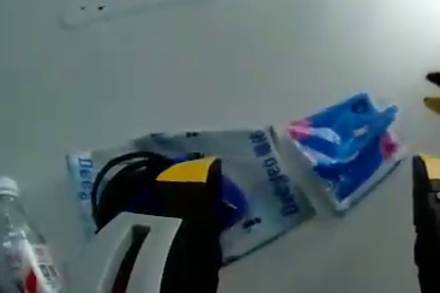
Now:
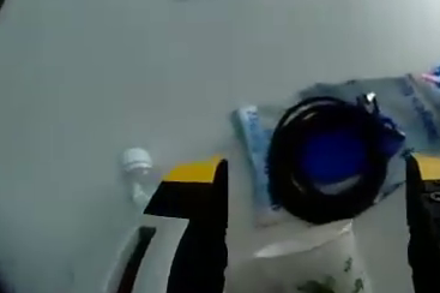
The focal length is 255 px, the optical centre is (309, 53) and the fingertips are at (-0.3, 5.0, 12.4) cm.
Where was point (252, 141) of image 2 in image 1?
[80, 187]
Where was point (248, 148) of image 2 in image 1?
[77, 194]
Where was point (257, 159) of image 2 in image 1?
[86, 205]
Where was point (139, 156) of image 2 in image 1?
[8, 184]
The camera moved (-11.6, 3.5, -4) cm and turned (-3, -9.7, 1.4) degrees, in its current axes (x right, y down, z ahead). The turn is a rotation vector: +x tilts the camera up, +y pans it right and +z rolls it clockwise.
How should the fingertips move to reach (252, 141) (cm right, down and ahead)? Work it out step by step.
In image 1: (80, 187)
Lens distortion: too large to triangulate
Estimated depth ≈ 20.0 cm
Right of the camera ≈ -4.8 cm
Down from the camera ≈ 7.3 cm
From the fingertips = (right, down, depth) - fingertips = (-4.8, 7.3, 20.0) - (-0.3, 5.0, 12.4) = (-4.5, 2.3, 7.6) cm
Is that point where the fingertips would close? no
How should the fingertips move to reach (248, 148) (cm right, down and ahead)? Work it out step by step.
In image 1: (77, 194)
Lens distortion: too large to triangulate
Estimated depth ≈ 19.5 cm
Right of the camera ≈ -5.0 cm
Down from the camera ≈ 7.8 cm
From the fingertips = (right, down, depth) - fingertips = (-5.0, 7.8, 19.5) - (-0.3, 5.0, 12.4) = (-4.7, 2.8, 7.1) cm
Is that point where the fingertips would close? no
